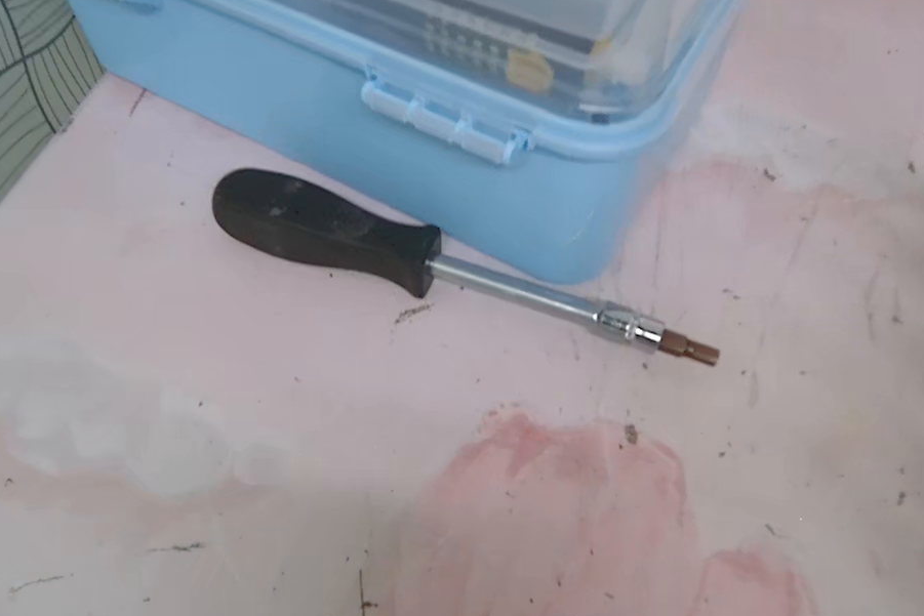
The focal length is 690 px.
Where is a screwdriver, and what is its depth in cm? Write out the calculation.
Pixel: (293, 219)
Endpoints: (213, 193), (717, 360)
Apparent size = sqrt((717 - 213)^2 + (360 - 193)^2) = 531 px
Physical size ≈ 17.9 cm
Depth = focal length * physical size / apparent size = 690 * 17.9 / 531 = 23.3 cm
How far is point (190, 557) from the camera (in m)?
0.198
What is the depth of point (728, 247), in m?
0.253
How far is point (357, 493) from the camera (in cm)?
20.6
